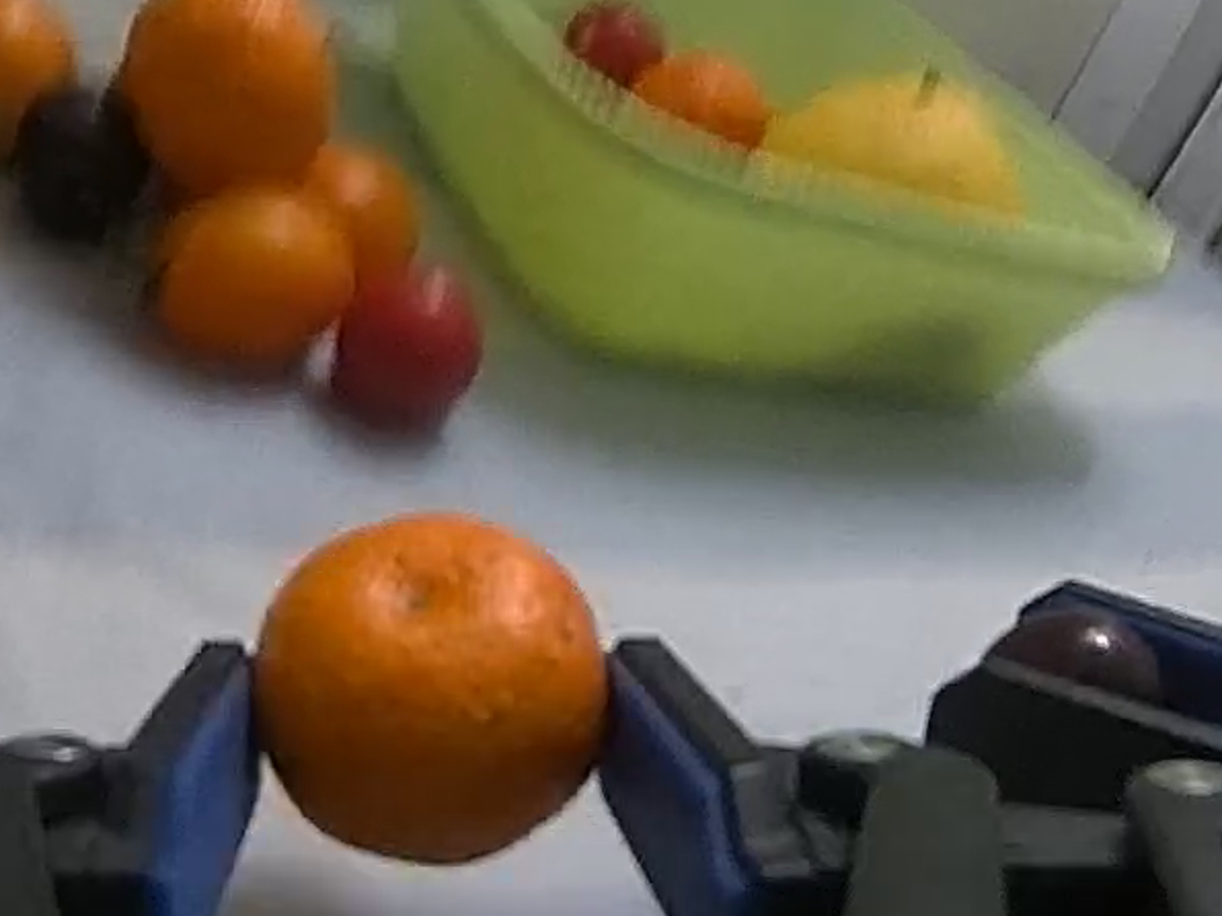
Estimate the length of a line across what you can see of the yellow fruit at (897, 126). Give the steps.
True size ≈ 4.9 cm
Endpoints: (805, 100), (1011, 158)
Apparent size = sqrt((1011 - 805)^2 + (158 - 100)^2) = 214 px
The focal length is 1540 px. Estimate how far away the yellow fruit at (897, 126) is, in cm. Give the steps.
Distance from the camera = focal length * true size / apparent size = 1540 * 4.9 / 214 = 35.3 cm
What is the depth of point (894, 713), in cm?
24.6
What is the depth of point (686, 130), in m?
0.354
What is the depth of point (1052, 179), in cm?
37.9
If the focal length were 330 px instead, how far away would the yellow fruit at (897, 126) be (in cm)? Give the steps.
Distance from the camera = focal length * true size / apparent size = 330 * 4.9 / 214 = 7.6 cm
